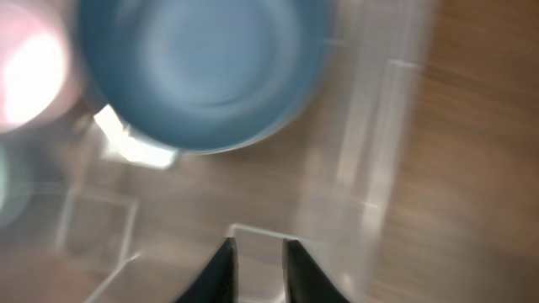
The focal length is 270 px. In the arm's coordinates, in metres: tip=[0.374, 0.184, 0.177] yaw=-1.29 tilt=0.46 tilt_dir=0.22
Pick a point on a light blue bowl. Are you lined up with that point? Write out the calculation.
Light blue bowl: at (205, 66)
Spot straight below the gripper: (262, 189)
Error right in the picture ≈ -0.055 m
Error up in the picture ≈ 0.118 m
Picture right, in the arm's axes = (cos(yaw), sin(yaw)) = (cos(-1.29), sin(-1.29)) = (0.277, -0.961)
Picture up, in the arm's axes = (-sin(yaw), cos(yaw)) = (0.961, 0.277)
Move = error right × picture right + error up × picture up = -0.055 × (0.277, -0.961) + 0.118 × (0.961, 0.277) = (0.098, 0.086) m
New position = tip + move = (0.374, 0.184) + (0.098, 0.086) = (0.472, 0.270) m
Length of the move = √(0.098² + 0.086²) = 0.130 m
Lined up (within 0.02 m)? 0.130 ≥ 0.02, so no
